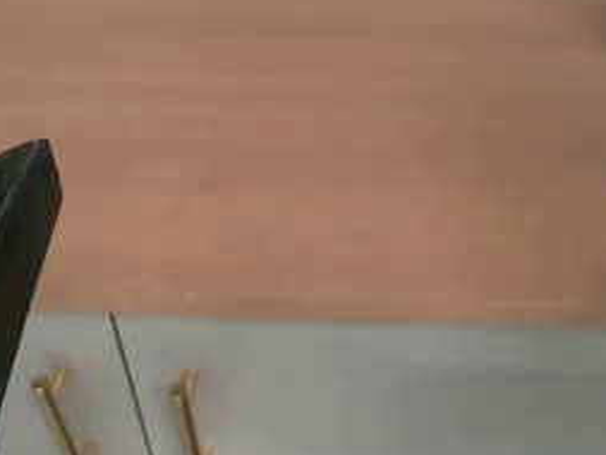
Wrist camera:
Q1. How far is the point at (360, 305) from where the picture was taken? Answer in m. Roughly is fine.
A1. around 0.39 m

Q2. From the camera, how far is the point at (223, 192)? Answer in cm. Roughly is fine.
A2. around 45 cm

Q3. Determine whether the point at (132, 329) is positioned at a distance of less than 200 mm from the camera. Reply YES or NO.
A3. NO

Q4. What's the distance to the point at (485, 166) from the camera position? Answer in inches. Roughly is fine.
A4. around 18 in

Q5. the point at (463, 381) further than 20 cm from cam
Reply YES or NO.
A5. YES

